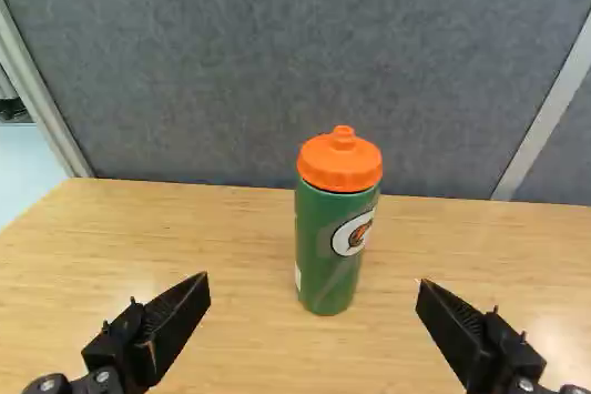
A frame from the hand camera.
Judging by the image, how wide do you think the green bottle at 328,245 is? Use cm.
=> That'd be about 6.9 centimeters.
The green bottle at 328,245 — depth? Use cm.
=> 23.4 centimeters from the camera.
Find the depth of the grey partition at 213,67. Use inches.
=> Approximately 15.9 inches.
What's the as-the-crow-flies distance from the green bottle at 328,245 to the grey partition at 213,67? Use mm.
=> That's roughly 352 millimeters.
